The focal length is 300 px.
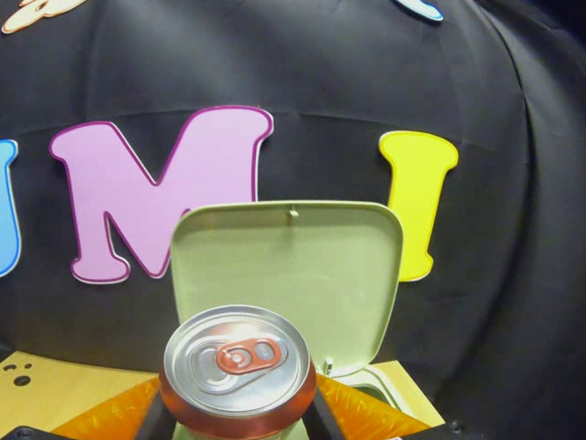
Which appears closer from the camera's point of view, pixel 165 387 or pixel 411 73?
pixel 165 387

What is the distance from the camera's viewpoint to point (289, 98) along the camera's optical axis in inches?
15.35

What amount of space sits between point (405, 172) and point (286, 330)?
414mm

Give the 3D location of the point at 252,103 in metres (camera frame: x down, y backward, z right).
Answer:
(-0.190, -0.383, -0.049)

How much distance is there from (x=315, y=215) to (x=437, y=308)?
50.1 centimetres

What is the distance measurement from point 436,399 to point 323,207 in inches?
34.83

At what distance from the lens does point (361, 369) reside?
0.258 meters

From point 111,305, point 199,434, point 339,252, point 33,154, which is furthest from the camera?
point 111,305

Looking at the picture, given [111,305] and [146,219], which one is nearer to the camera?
[146,219]

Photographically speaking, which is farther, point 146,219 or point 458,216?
point 458,216

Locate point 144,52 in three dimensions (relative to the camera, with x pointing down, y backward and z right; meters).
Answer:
(-0.307, -0.333, -0.205)

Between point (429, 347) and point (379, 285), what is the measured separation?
0.524m

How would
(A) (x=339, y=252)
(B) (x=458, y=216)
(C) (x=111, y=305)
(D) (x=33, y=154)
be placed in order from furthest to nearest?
(B) (x=458, y=216)
(C) (x=111, y=305)
(D) (x=33, y=154)
(A) (x=339, y=252)

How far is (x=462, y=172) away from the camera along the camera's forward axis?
0.470 metres

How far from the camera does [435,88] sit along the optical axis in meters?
0.423

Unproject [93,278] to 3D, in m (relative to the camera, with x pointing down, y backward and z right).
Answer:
(0.107, -0.402, -0.339)

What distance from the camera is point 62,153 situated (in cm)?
33.8

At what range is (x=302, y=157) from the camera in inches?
16.32

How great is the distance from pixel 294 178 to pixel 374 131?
15.6 cm

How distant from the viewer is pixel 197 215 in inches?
7.94

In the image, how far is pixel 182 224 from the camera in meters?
0.201

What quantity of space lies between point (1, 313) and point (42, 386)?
241 mm

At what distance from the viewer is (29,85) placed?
0.941 feet
